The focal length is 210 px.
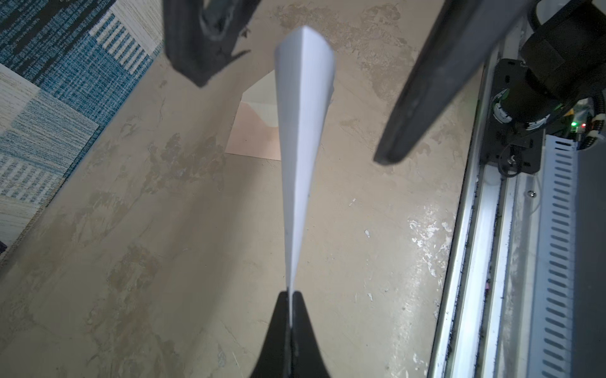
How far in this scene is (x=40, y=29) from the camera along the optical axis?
15.16 inches

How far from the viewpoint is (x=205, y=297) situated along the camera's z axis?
327 mm

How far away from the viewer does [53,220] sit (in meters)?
0.42

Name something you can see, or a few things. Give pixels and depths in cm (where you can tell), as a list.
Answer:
- letter (303, 114)
- peach-pink envelope (256, 137): 41.1 cm

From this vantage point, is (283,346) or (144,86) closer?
(283,346)

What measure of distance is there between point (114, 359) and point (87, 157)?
381mm

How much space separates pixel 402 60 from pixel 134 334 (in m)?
0.65

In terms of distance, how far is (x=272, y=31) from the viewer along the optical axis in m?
0.51

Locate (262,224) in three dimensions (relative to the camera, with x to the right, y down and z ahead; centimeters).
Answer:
(-4.7, 6.4, 35.2)

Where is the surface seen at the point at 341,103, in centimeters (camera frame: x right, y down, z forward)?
(9.8, -14.3, 40.8)

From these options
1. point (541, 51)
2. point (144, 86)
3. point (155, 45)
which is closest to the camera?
point (541, 51)

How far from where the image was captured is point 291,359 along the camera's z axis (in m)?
0.07

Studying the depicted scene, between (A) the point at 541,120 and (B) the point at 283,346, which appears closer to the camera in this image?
(B) the point at 283,346

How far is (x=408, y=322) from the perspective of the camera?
10.90 inches

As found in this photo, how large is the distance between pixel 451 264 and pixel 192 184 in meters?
0.43

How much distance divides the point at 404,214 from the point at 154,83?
0.60 metres

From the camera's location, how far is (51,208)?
0.44 meters

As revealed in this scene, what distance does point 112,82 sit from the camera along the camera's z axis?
507mm
